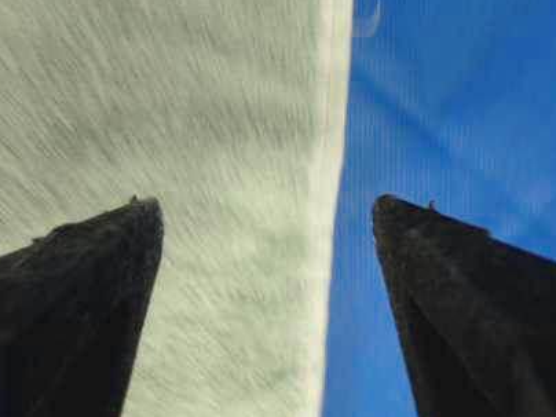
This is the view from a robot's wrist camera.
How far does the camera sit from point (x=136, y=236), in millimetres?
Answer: 133 mm from the camera.
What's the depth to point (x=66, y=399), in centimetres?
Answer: 12.2 cm from the camera.
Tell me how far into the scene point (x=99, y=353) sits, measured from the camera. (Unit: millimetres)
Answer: That's 128 mm.
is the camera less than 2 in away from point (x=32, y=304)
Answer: No
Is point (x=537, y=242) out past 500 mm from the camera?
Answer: No
